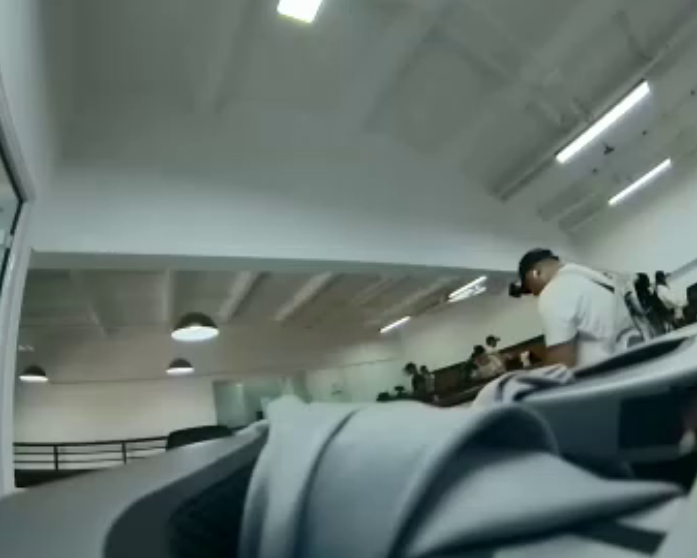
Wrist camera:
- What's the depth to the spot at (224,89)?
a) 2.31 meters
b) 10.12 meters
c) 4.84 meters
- a
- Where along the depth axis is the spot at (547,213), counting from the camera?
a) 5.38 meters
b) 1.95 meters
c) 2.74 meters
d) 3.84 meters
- a
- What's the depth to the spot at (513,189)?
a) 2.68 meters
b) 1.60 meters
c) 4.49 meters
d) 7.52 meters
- c
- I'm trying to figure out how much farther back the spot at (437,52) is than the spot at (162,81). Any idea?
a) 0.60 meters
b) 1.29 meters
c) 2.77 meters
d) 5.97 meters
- a
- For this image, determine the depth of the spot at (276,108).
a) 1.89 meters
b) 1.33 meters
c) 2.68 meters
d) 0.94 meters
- c
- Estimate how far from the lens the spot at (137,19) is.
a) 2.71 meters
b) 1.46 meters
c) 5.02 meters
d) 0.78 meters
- b
